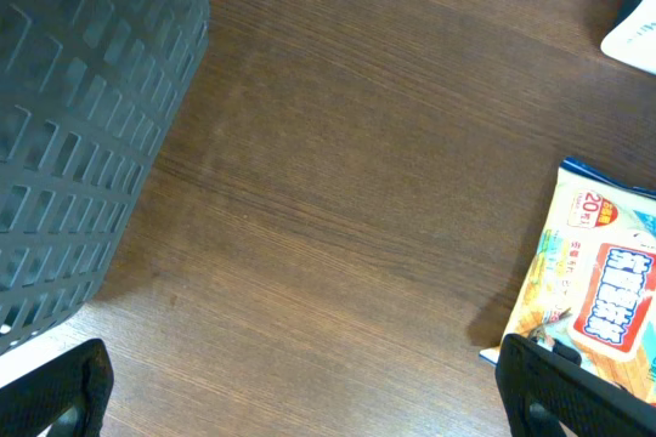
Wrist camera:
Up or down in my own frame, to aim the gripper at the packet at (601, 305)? down
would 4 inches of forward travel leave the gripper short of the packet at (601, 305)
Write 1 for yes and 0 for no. 1
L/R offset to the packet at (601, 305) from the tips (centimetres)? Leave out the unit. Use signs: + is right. 27.1
